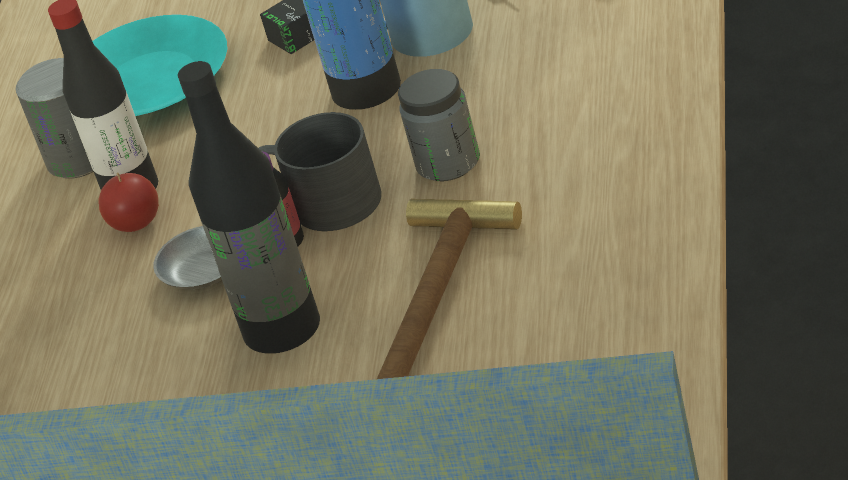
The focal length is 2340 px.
Q: How far is the jar seen at <438, 125> from me, looking through this camera? In meters, please. Just the number.
A: 2.28
Q: How far is the bowl seen at <187, 261> from me, looking through this camera? In meters, please. Just the number.
A: 2.32
Q: How far is the bottle seen at <98, 101> from me, looking through this camera? In meters, please. Just the number.
A: 2.34
Q: How far is the spot at <131, 55> from me, looking through this camera? In meters, please. Just the number.
A: 2.63
Q: How far is the spot at <151, 326> from me, looking through this camera? In meters, please. Just the number.
A: 2.26
Q: How far is the spot at <313, 129> from me, looking through this camera? In meters, please. Just the number.
A: 2.34
Q: How far off is the spot at <464, 218> from whoever took this picture? In meters, please. Just the number.
A: 2.24
